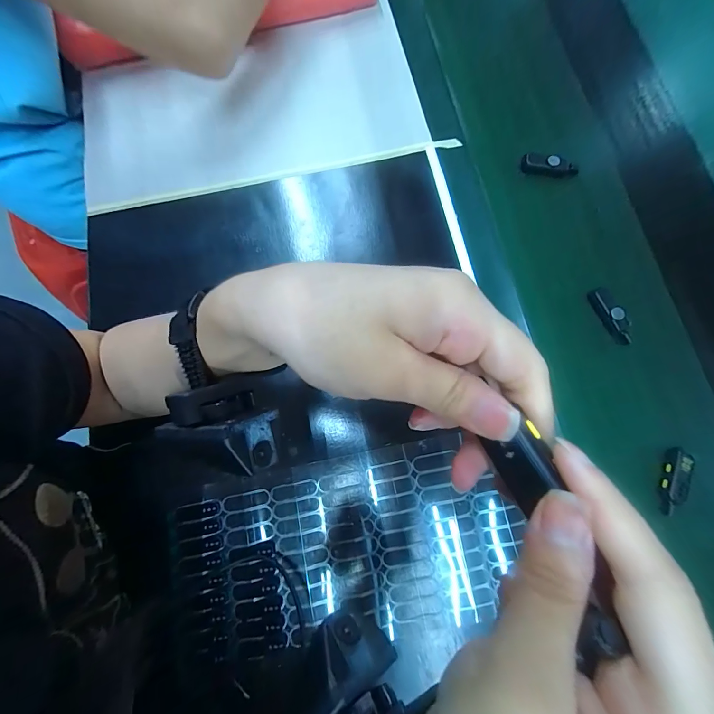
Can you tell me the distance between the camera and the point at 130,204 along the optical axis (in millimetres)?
360

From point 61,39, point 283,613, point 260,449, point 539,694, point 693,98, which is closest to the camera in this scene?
point 539,694

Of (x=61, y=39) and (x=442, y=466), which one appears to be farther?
(x=61, y=39)

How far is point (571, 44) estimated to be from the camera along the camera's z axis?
872mm

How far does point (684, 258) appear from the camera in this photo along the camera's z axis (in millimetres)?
1195

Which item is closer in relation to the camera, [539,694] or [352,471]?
[539,694]

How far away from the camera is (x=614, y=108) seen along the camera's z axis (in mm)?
999

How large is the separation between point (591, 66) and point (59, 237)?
1.275 meters

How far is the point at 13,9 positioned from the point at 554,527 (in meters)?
0.565

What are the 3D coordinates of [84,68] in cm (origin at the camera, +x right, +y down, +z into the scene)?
(-31.7, -33.6, 40.3)

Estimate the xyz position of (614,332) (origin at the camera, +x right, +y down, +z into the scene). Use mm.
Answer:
(246, -24, 331)

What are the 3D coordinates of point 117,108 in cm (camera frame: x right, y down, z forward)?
(-27.2, -28.2, 39.4)

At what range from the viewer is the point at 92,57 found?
1.291 ft

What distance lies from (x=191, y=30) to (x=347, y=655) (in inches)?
17.75

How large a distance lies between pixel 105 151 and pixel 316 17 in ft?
0.958

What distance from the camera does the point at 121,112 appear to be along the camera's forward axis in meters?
0.391

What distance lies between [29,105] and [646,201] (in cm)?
160.1

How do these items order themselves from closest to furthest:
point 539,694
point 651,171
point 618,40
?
1. point 539,694
2. point 618,40
3. point 651,171

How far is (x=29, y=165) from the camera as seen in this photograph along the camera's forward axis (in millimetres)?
435

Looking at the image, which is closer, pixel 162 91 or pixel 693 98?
pixel 162 91

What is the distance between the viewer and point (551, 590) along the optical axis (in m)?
0.091

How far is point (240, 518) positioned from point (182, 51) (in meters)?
0.415

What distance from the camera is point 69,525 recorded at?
185 mm
